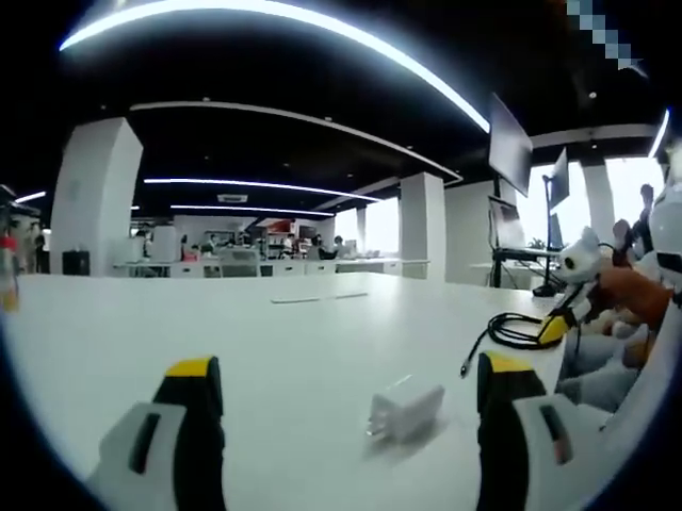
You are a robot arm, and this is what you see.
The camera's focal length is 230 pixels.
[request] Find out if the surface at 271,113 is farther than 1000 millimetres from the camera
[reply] yes
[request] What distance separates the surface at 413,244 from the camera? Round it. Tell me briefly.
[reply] The surface at 413,244 appears at a camera distance of 499 centimetres.
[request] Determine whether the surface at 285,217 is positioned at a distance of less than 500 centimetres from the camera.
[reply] no
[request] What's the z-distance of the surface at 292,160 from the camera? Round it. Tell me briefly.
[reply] The surface at 292,160 appears at a camera distance of 405 centimetres.
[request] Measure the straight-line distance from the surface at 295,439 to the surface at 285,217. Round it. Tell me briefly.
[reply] The distance separating the surface at 295,439 and the surface at 285,217 is roughly 658 centimetres.
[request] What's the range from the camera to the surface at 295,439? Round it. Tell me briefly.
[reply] Seen from the camera, the surface at 295,439 lies at a depth of 12 centimetres.
